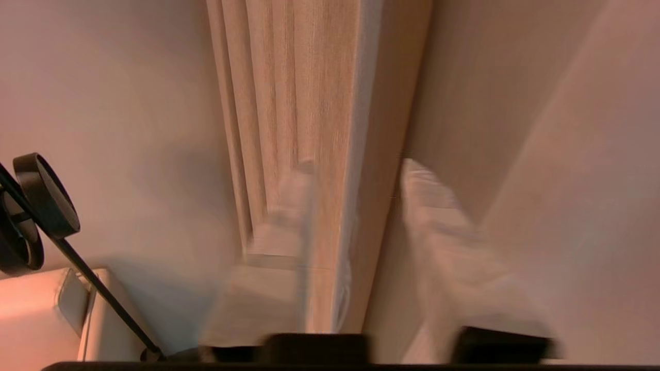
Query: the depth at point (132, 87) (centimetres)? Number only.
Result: 62.8
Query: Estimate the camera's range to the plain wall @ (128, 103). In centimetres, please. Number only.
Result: 64.4
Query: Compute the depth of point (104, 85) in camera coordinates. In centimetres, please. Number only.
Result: 61.3
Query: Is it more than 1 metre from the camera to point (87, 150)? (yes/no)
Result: no
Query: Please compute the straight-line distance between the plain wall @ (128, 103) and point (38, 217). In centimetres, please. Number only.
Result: 28.5
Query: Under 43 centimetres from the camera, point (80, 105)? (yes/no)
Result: no
